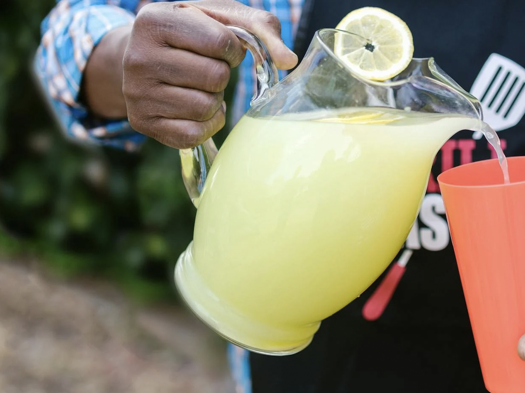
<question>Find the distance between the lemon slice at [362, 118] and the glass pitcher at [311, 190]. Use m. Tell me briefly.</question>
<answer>Around 0.067 m.</answer>
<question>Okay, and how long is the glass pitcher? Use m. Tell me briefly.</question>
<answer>around 0.244 m</answer>
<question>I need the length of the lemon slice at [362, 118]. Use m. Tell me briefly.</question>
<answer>around 0.060 m</answer>
